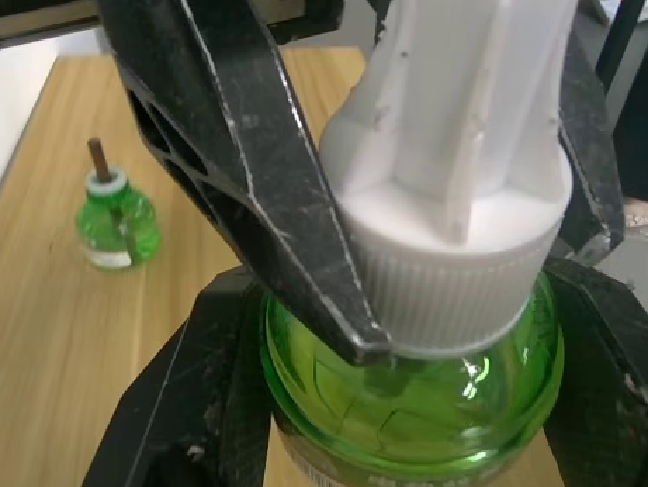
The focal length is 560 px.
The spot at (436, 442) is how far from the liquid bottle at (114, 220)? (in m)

0.270m

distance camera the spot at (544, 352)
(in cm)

7.1cm

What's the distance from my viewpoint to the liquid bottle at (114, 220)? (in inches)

12.0in

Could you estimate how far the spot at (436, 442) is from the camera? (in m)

0.071m

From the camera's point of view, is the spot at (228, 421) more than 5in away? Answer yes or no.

no

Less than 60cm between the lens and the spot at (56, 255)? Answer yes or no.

yes

